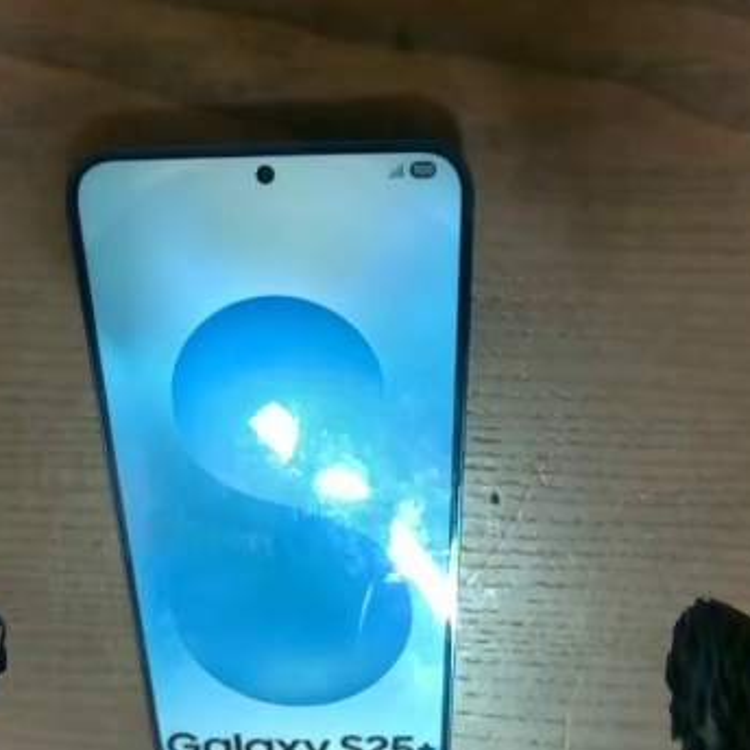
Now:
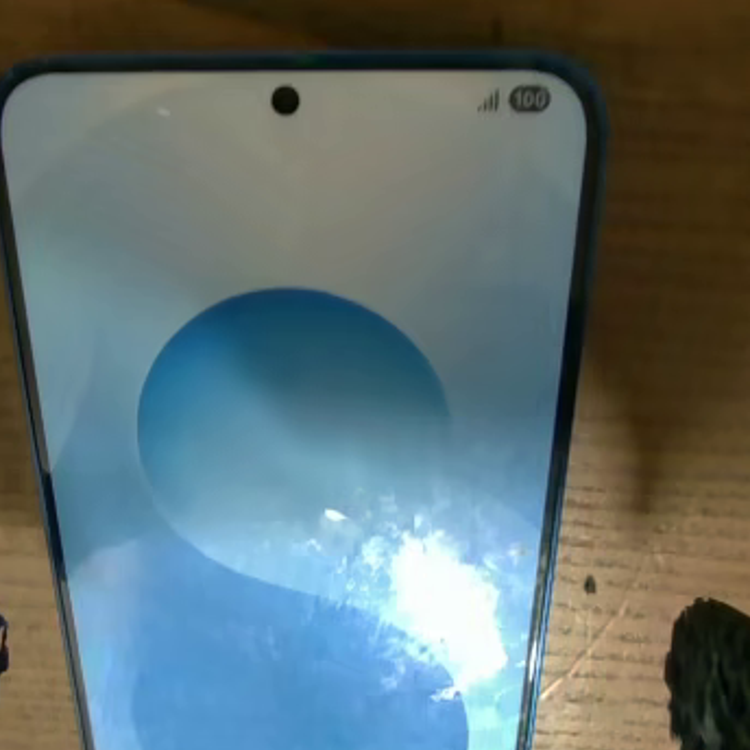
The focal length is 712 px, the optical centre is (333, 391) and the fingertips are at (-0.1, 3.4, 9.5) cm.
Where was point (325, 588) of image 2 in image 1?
[304, 503]
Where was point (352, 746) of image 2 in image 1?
[329, 620]
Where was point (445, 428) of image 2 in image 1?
[382, 387]
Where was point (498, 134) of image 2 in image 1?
[403, 193]
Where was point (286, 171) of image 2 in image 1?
[267, 219]
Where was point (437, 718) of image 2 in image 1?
[388, 596]
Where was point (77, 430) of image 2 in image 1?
[130, 394]
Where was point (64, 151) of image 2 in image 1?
[121, 210]
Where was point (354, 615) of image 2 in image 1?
[326, 522]
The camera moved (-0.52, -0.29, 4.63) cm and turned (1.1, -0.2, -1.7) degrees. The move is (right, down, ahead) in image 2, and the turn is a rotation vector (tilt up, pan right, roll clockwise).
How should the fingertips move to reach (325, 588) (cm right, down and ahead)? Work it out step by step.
In image 1: (304, 503)
Lens distortion: small
With the camera's turn undone = (304, 503) rotated by (-1.1, 0.2, 1.7) degrees = (303, 516)
Shift in y = 516 − 588 = -72 px
Pixels from centre = 516 − 391 = 125 px
Depth = (focal length × move down − pixels from centre × move ahead) ÷ shift = (712 × (-0.29) − 125 × 4.63) ÷ (-72) = (-206.48 − 578.75) ÷ (-72) = -785.23 ÷ (-72) = 10.9 cm
Right of the camera = (x − centre x) × depth ÷ focal length = (325 − 333) × 10.9 ÷ 712 = -0.1 cm
Down from the camera = (y − centre y) × depth ÷ focal length = (588 − 391) × 10.9 ÷ 712 = 3.0 cm
From the fingertips = (right, down, depth) − fingertips = (-0.1, 3.0, 10.9) − (-0.1, 3.4, 9.5) = (0.0, -0.4, 1.4) cm
Between the fingers? maybe
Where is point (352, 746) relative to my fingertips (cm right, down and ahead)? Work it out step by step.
In image 1: (329, 620)
Lens distortion: small
With the camera's turn undone = (329, 620) rotated by (-1.1, 0.2, 1.7) degrees = (324, 635)
Shift in y = 635 − 746 = -111 px
Pixels from centre = 635 − 391 = 244 px
Depth = (focal length × move down − pixels from centre × move ahead) ÷ shift = (712 × (-0.29) − 244 × 4.63) ÷ (-111) = (-206.48 − 1129.72) ÷ (-111) = -1336.2 ÷ (-111) = 12.0 cm
Right of the camera = (x − centre x) × depth ÷ focal length = (352 − 333) × 12.0 ÷ 712 = 0.3 cm
Down from the camera = (y − centre y) × depth ÷ focal length = (746 − 391) × 12.0 ÷ 712 = 6.0 cm
From the fingertips = (right, down, depth) − fingertips = (0.3, 6.0, 12.0) − (-0.1, 3.4, 9.5) = (0.4, 2.6, 2.5) cm
Between the fingers? no
